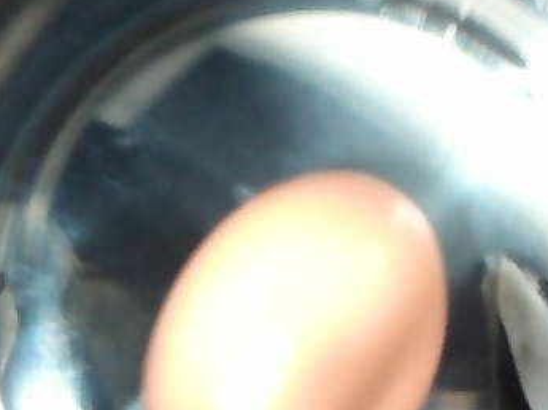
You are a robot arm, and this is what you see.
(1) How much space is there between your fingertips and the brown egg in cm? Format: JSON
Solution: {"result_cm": 4}
